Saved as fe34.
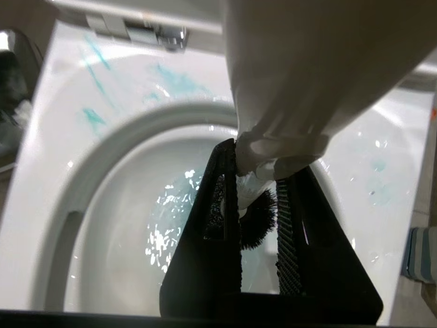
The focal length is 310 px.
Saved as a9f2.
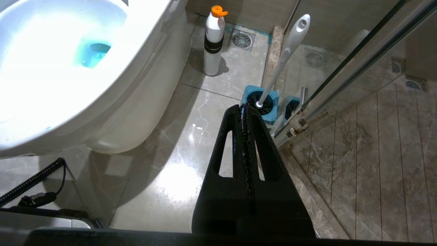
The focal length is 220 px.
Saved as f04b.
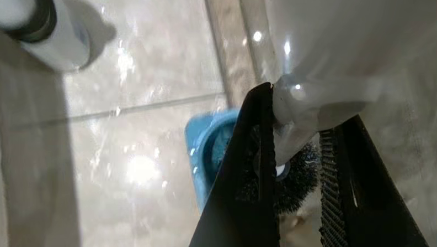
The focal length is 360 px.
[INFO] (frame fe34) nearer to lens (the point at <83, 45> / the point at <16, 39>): the point at <83, 45>
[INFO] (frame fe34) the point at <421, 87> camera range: 12 inches
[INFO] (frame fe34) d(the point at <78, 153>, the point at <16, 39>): 12 inches
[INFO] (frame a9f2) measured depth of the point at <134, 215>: 25 inches
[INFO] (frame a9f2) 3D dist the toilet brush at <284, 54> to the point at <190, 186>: 19 inches
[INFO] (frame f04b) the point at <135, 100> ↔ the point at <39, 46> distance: 6 inches
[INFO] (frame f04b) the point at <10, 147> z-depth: 20 inches
